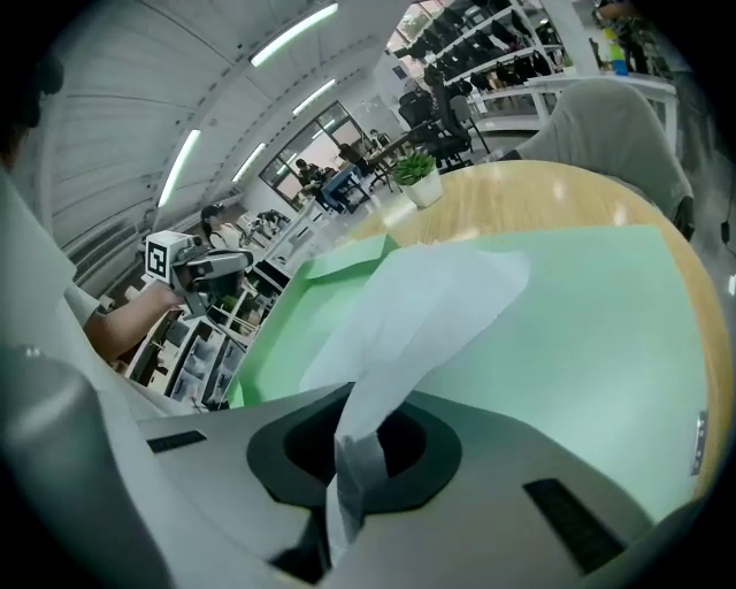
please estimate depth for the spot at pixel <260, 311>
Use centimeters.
281.0
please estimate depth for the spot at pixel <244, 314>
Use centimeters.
257.5
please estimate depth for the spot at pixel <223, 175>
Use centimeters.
292.7
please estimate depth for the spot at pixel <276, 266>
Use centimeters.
145.4
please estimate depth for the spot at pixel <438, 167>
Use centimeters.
153.8
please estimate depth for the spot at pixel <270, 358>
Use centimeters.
29.1
